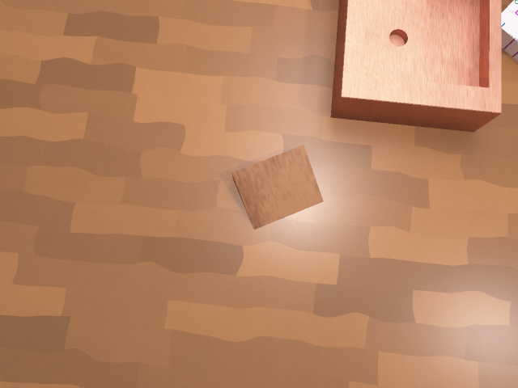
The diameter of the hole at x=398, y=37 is 1.5 cm.
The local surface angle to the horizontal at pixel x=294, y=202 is 22°.
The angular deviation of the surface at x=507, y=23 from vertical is 90°.
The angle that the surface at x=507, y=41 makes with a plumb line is 0°.
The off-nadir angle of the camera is 11°.
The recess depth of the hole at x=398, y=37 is 0.8 cm.
